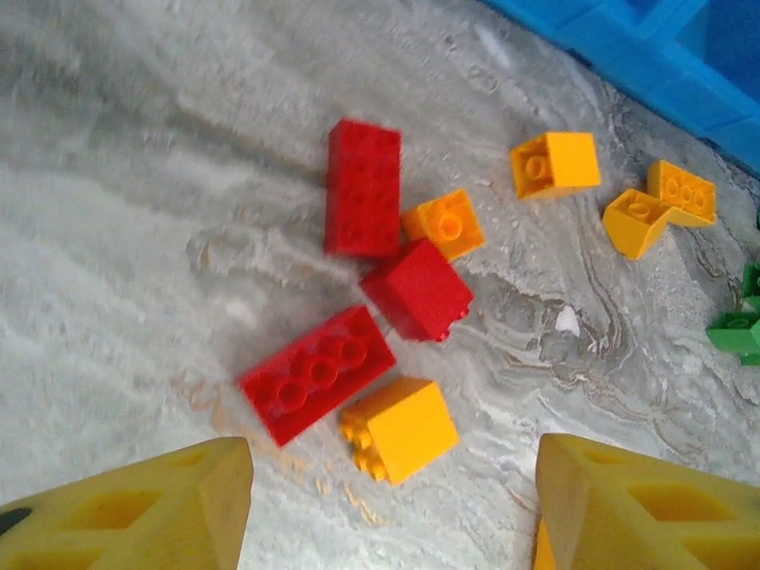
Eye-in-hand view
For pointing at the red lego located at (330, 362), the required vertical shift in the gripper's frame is down.
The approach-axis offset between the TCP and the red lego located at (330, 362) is 4 in.
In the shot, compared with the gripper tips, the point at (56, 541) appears lower.
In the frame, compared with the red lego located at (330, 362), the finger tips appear lower.
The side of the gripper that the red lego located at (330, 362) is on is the left.
